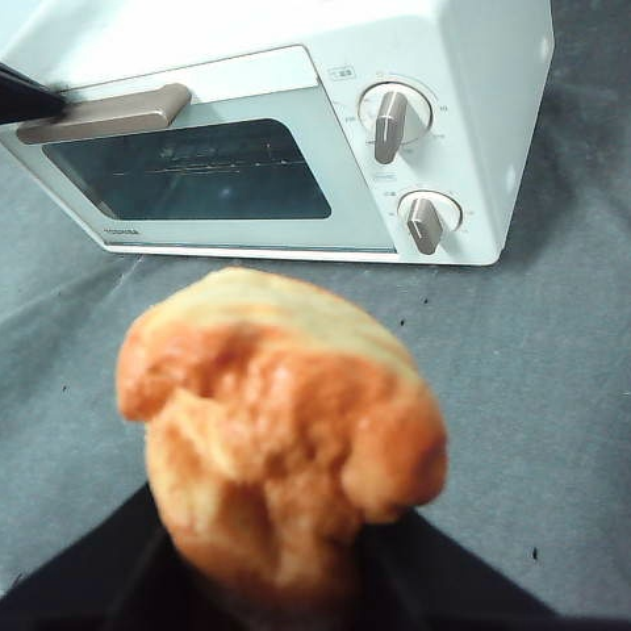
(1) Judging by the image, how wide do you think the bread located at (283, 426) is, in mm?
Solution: 47
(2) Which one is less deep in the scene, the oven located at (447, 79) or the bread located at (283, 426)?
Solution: bread
